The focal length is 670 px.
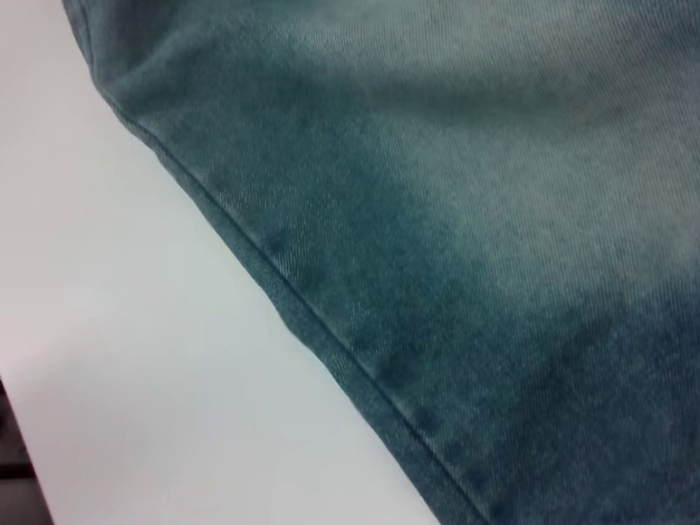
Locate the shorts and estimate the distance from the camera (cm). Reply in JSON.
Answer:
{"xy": [328, 343], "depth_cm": 23.6}

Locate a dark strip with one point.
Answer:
[9, 444]

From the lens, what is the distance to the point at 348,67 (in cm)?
25.2

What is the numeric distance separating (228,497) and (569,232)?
0.485 feet

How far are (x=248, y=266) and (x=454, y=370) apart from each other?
87 millimetres

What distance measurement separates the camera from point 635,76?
0.21 m

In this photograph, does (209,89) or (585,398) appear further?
(209,89)

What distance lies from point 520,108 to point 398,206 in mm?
52

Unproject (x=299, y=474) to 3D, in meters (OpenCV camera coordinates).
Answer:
(-0.017, 0.073, 0.233)

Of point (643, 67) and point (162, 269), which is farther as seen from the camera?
point (162, 269)

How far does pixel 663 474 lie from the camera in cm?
19.5

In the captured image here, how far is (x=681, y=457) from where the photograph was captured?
7.66 inches

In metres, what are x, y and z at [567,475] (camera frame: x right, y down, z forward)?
(0.065, 0.063, 0.202)

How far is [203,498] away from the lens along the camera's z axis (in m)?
0.24

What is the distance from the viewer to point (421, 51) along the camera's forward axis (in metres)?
0.24

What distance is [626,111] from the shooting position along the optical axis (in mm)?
211

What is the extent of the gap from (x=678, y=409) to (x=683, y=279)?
0.04 metres

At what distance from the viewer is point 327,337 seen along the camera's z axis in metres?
0.24

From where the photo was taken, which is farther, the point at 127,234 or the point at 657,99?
the point at 127,234
